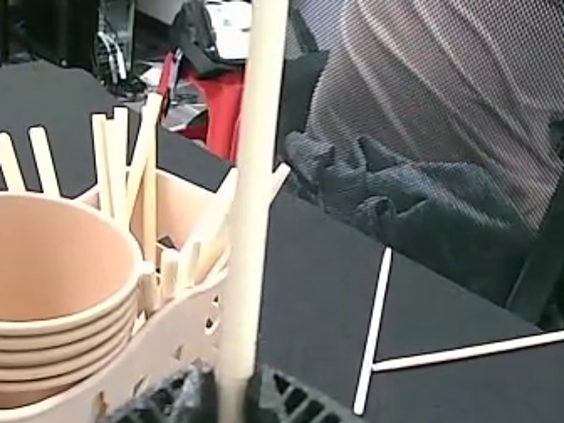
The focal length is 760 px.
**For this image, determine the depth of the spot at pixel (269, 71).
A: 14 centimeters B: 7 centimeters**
A

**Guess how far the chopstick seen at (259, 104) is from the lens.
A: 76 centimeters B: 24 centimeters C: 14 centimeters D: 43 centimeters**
C

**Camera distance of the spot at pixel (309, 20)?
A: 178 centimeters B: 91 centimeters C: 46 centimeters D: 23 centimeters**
B

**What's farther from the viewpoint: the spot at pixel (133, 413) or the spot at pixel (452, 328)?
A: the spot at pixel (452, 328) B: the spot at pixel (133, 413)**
A

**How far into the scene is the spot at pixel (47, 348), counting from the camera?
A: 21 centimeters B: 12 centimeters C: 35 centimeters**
A

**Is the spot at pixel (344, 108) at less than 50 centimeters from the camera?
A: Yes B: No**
B

